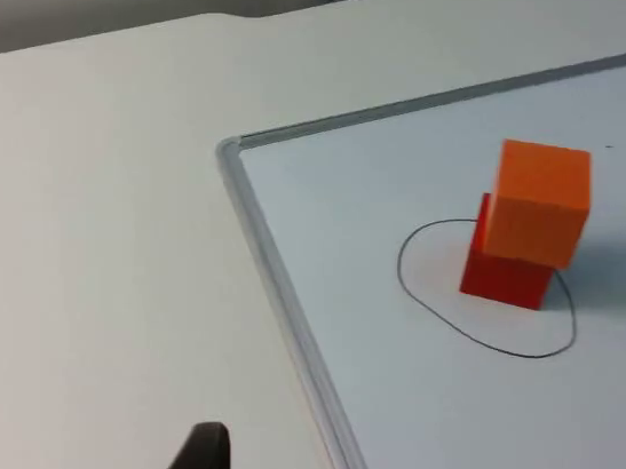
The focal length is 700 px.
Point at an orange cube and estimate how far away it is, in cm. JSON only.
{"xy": [540, 199], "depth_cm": 39.2}
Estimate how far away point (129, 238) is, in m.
0.54
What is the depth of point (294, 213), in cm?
54.1
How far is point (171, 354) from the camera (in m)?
0.46
